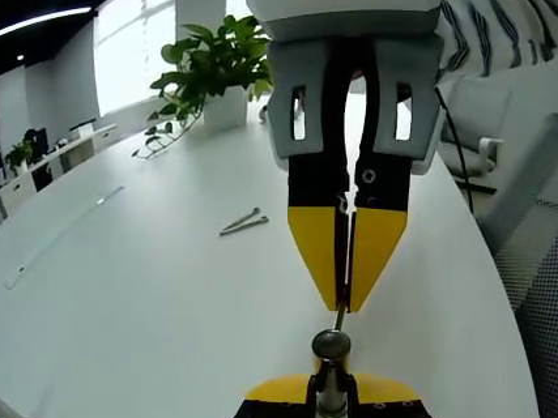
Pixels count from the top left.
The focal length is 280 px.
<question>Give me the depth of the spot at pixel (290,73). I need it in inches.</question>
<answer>4.7</answer>
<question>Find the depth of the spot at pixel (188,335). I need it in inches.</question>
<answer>6.6</answer>
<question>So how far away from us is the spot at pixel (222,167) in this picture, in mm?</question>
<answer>468</answer>
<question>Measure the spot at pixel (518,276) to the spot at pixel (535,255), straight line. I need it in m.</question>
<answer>0.028</answer>
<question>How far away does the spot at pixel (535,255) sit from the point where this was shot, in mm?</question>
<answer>174</answer>
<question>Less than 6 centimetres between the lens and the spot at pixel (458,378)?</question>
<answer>Nope.</answer>
